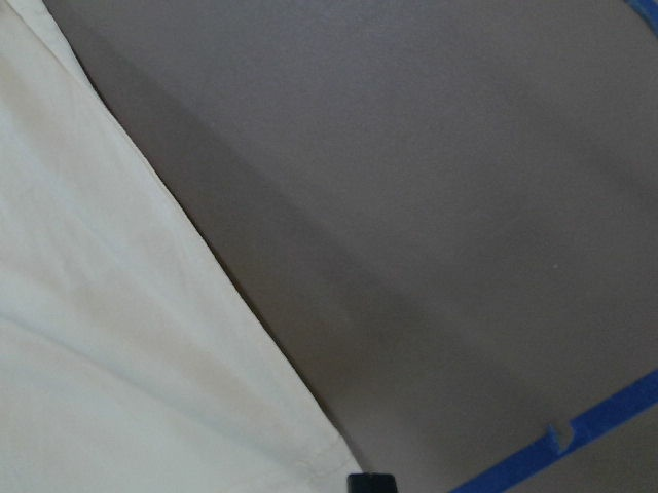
distance camera to the spot at (x=560, y=163) - 193 mm
the spot at (x=135, y=84) range from camera - 254 mm
the spot at (x=183, y=462) to the spot at (x=75, y=316) straight line - 95 mm
Euclidean the spot at (x=329, y=391)–the spot at (x=560, y=163) - 137 mm
farther one between the spot at (x=522, y=227) and the spot at (x=183, y=462) - The spot at (x=183, y=462)
the spot at (x=75, y=316) depth value - 251 mm
the spot at (x=261, y=137) depth value - 231 mm
distance camera to the spot at (x=329, y=391) - 211 mm
